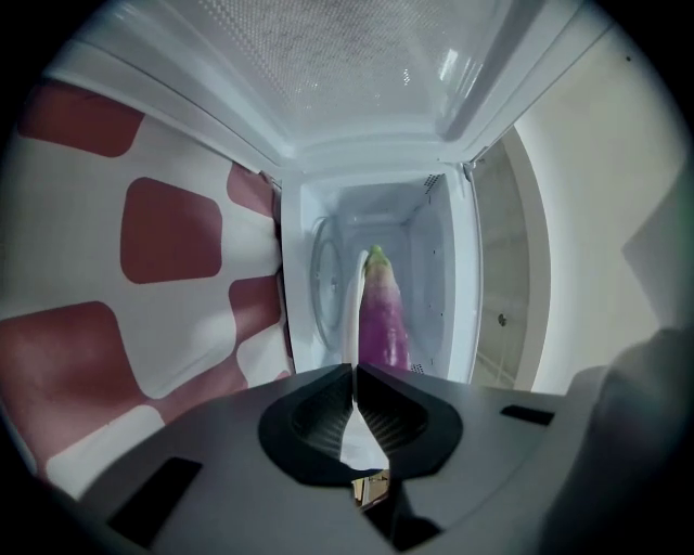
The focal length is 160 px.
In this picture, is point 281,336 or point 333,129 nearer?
point 333,129

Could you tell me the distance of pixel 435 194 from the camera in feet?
0.646

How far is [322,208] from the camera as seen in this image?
0.256m

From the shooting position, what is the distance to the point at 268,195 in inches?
7.43

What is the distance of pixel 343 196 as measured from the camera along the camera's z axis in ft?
0.878

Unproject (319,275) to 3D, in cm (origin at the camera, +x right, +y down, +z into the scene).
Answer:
(-4.2, -0.6, 23.2)

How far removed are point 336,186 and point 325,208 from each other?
2.91 inches

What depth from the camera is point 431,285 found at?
0.311 meters

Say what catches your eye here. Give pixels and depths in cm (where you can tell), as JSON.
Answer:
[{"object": "eggplant", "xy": [383, 321], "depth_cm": 12.5}, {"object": "plate", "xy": [354, 309]}]

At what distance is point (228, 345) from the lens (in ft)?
0.404

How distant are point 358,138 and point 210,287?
0.182 meters

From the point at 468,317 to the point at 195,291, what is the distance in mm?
269

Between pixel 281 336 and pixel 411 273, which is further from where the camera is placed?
pixel 411 273

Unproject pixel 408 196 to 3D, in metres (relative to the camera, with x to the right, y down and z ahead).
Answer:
(0.101, -0.142, 0.252)

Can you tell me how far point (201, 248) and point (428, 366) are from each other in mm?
325

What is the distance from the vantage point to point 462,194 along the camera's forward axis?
0.156m

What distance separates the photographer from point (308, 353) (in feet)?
0.657

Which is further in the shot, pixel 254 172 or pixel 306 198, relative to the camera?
pixel 306 198
